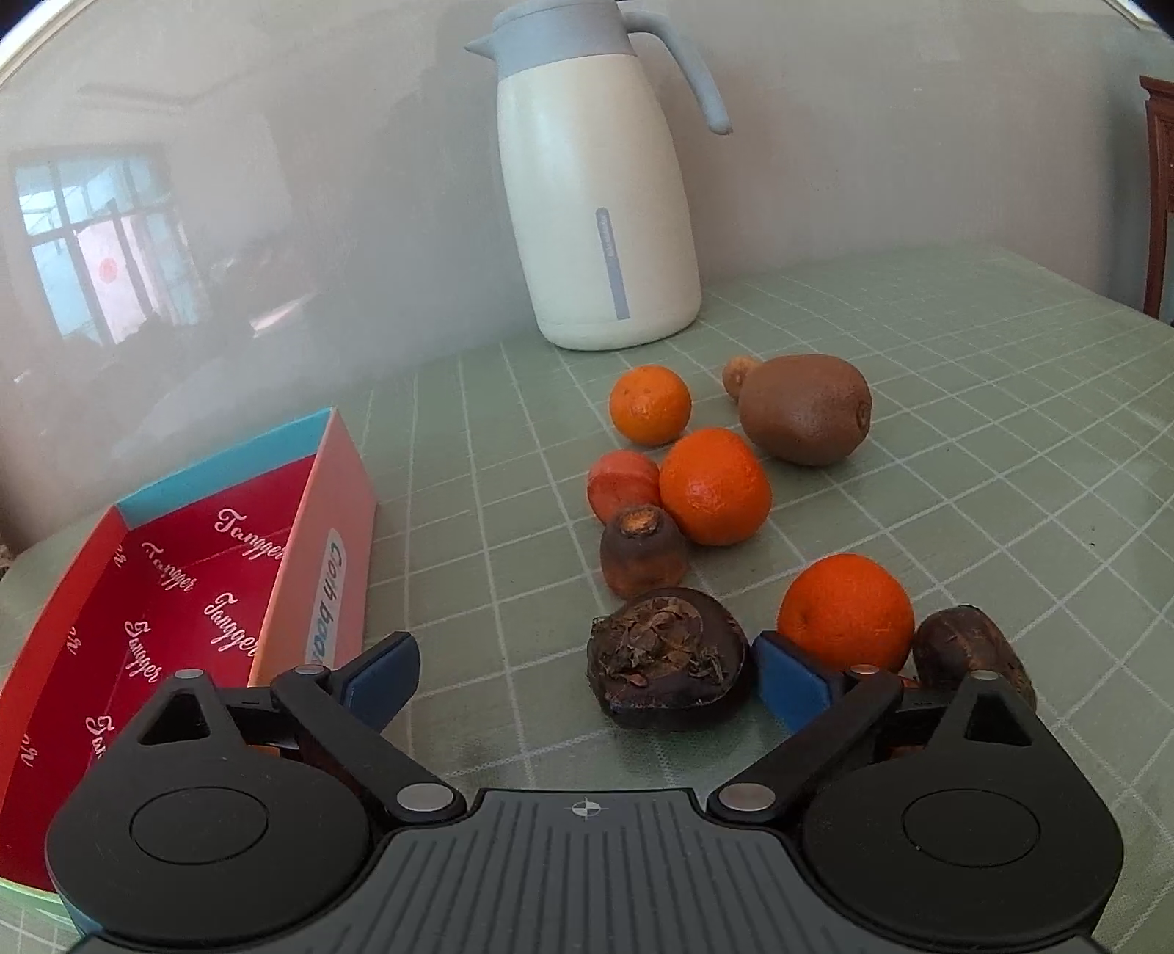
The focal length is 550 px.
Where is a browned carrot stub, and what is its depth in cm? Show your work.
Location: (643, 547)
Edge pixels: (600, 563), (682, 536)
Apparent size = √((682 - 600)² + (563 - 536)²) = 86 px
Physical size ≈ 2.8 cm
Distance = focal length × physical size / apparent size = 550 × 2.8 / 86 = 17.9 cm
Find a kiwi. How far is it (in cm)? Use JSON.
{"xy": [803, 407], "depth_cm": 20.0}
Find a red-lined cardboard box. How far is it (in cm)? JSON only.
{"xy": [184, 593], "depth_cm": 24.1}
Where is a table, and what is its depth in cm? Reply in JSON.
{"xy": [954, 456], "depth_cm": 20.5}
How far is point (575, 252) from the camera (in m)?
0.325
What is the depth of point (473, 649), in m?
0.181
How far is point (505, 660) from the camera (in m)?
0.175
